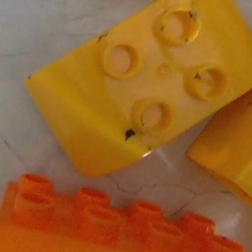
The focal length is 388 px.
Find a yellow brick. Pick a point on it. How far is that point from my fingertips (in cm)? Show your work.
Where the fingertips would meet: at (92, 245), depth ≈ 9.3 cm
Yellow brick: at (149, 88), depth ≈ 9.4 cm
Forward = object depth − fingertip depth = 9.4 − 9.3 = 0.1 cm
Right of the fingertips ≈ 1.4 cm
Down from the fingertips ≈ -3.8 cm
Total distance = √(forward² + right² + down²) = √(0.1² + 1.4² + (-3.8)²) = 4.1 cm
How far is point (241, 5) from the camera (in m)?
0.116
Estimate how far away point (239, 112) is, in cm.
10.3
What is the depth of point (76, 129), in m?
0.097
